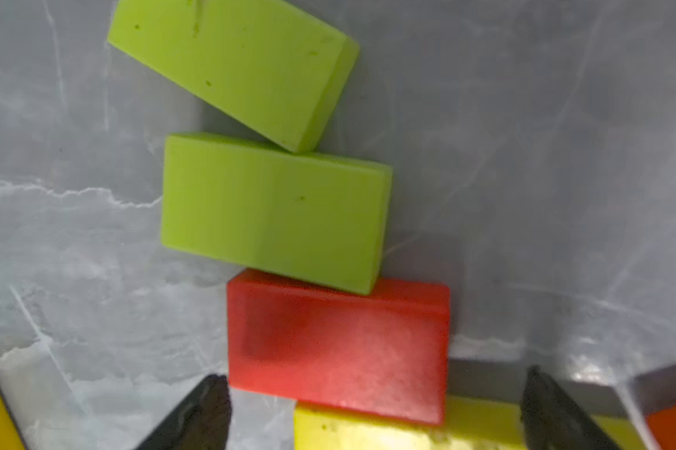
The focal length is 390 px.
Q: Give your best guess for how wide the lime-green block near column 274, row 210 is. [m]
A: Just about 0.031 metres.
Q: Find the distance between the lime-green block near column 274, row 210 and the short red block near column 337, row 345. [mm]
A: 37 millimetres or so.
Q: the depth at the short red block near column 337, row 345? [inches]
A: The short red block near column 337, row 345 sits about 4.0 inches away.
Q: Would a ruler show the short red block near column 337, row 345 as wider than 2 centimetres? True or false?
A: true
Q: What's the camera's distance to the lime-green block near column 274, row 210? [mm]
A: Its depth is about 103 millimetres.
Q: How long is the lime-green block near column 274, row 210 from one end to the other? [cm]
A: It comes to about 6.2 centimetres.
